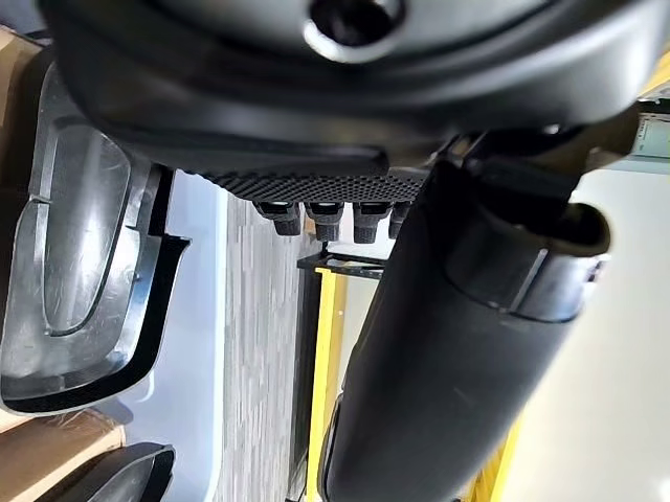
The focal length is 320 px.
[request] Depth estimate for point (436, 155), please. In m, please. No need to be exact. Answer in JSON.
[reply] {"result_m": 0.06}
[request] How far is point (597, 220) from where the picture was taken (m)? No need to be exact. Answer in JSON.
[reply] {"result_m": 0.06}
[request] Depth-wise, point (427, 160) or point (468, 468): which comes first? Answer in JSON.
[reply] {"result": "point (427, 160)"}
